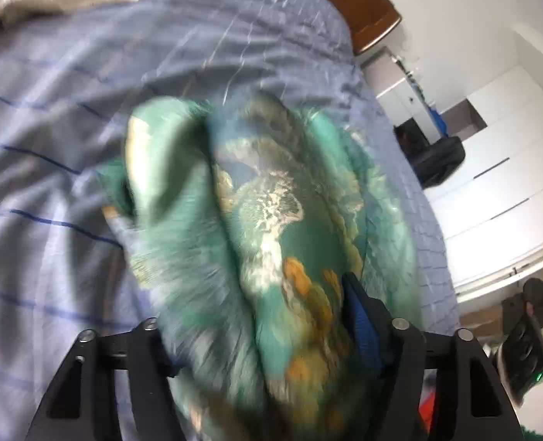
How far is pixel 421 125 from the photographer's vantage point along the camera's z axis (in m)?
1.68

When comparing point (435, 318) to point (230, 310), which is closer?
point (230, 310)

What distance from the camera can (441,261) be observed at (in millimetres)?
609

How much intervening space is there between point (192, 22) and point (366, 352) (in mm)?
464

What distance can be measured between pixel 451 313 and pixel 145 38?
3.048 ft

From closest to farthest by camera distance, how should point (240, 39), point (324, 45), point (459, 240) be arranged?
point (240, 39), point (324, 45), point (459, 240)

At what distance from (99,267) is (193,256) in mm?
81

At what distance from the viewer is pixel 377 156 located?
0.57m

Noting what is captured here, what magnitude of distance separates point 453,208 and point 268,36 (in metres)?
2.25

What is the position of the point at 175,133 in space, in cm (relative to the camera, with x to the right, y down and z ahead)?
(-5.0, -4.5, 11.2)

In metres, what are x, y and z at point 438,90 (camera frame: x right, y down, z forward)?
(1.748, -1.352, 1.776)

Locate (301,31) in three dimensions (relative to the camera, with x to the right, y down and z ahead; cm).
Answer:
(12.6, -79.8, 77.4)

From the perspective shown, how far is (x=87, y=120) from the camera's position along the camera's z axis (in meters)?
0.13

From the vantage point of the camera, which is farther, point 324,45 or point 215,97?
point 324,45

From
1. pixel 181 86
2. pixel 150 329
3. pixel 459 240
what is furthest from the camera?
pixel 459 240

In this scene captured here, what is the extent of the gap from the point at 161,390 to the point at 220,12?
617 millimetres

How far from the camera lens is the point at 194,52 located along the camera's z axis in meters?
0.24

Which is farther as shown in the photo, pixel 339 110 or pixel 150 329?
pixel 339 110

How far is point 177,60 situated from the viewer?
0.22 meters

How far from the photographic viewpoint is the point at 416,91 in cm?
144.7

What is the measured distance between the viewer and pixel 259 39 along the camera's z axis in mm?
423

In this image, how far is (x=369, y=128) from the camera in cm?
65.2

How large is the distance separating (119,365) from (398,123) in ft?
7.09
